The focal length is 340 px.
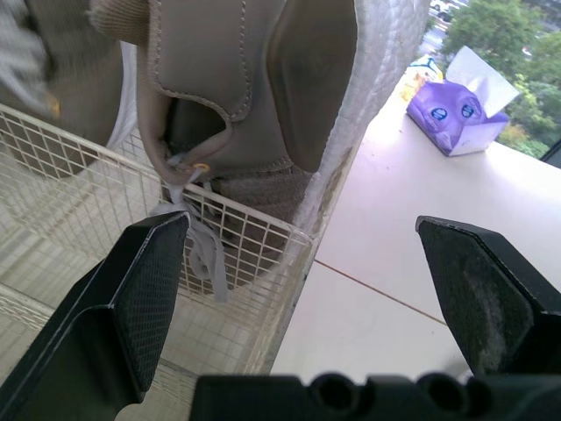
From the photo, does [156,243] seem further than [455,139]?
No

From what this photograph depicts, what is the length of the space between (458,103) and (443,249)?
1.558ft

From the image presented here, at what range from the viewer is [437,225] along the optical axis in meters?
0.092

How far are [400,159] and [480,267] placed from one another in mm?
436

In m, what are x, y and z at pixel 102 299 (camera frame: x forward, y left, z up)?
(0.060, 0.032, -0.016)

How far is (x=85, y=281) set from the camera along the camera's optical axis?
0.208 feet

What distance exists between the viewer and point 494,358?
67 millimetres

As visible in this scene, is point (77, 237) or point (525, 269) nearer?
point (525, 269)

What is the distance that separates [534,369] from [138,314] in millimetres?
74

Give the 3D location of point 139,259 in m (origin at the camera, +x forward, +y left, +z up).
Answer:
(0.069, 0.029, -0.010)

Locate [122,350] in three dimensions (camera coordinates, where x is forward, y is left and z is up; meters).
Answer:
(0.062, 0.029, -0.026)

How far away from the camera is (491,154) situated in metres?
0.516

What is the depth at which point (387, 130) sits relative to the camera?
521 mm

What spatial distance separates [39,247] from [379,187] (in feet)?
1.237

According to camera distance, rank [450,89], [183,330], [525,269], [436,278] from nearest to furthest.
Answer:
[525,269], [436,278], [183,330], [450,89]

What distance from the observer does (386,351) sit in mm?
298

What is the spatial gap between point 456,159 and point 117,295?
0.530 meters

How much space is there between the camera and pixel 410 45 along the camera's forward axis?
0.533 ft

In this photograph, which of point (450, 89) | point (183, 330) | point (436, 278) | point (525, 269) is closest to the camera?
point (525, 269)

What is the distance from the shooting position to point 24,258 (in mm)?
310

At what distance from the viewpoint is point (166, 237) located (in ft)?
0.273

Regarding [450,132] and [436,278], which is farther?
[450,132]
